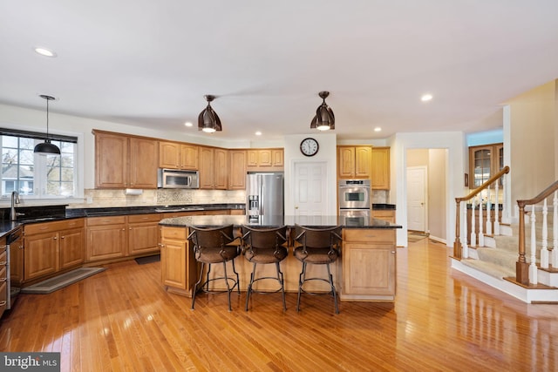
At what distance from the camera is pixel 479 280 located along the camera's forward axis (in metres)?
3.45

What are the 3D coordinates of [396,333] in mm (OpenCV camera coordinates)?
(1027, 1290, 2201)

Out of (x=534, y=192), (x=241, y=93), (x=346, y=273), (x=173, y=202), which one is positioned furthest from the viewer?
(x=173, y=202)

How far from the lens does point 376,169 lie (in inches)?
241

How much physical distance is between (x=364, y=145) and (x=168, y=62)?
466 centimetres

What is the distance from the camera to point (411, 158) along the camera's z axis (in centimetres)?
762

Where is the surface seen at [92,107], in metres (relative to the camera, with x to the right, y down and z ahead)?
(-2.93, -1.23, 3.96)

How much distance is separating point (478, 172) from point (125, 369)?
24.0 feet

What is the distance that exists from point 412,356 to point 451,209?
4598 millimetres

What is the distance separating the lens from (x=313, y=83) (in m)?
3.04

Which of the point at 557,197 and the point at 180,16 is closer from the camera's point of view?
the point at 180,16

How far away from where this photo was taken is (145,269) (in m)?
4.01

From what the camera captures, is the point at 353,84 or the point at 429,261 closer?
the point at 353,84

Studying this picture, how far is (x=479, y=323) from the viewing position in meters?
2.34

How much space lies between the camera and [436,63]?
256 centimetres

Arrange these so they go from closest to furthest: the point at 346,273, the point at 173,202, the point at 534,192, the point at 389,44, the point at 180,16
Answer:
the point at 180,16, the point at 389,44, the point at 346,273, the point at 534,192, the point at 173,202

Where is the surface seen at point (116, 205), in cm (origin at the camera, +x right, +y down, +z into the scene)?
(-316, 37, 488)

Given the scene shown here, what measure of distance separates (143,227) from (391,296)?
424 centimetres

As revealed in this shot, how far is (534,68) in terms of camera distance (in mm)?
2672

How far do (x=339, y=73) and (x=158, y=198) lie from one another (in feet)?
14.6

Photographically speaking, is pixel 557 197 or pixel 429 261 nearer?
pixel 557 197

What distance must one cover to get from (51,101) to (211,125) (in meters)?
2.60

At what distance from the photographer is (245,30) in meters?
2.02
